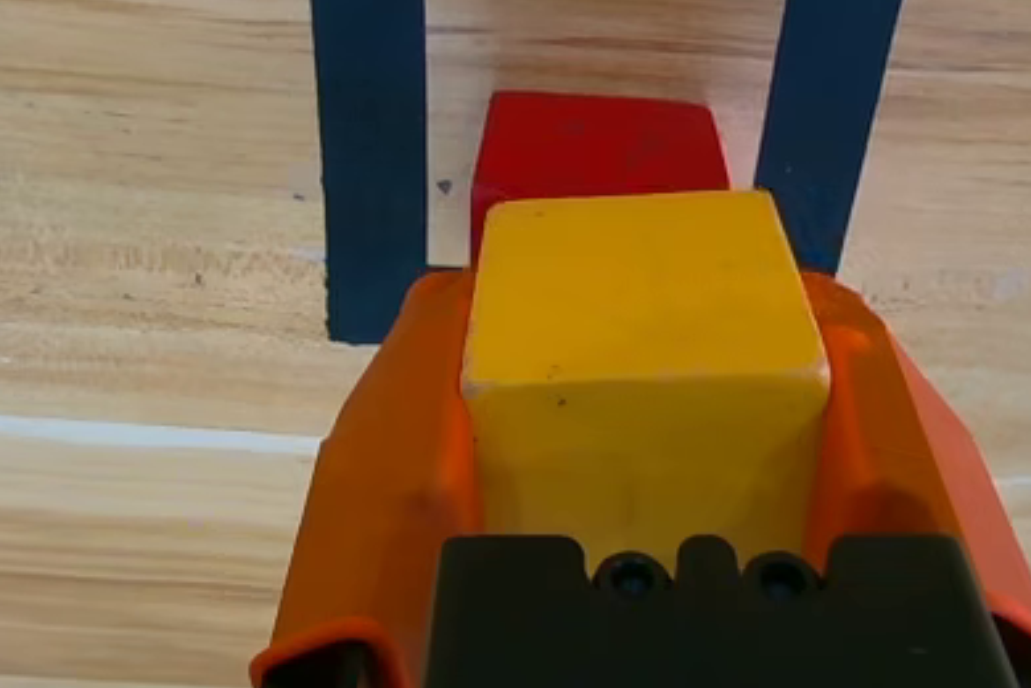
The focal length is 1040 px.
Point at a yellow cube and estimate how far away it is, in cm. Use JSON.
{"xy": [641, 361], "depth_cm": 11.4}
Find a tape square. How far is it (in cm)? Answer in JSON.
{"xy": [366, 70], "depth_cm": 18.5}
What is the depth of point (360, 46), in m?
0.18
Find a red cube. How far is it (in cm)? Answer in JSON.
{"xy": [598, 146], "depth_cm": 17.6}
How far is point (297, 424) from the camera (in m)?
0.23
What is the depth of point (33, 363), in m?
0.22
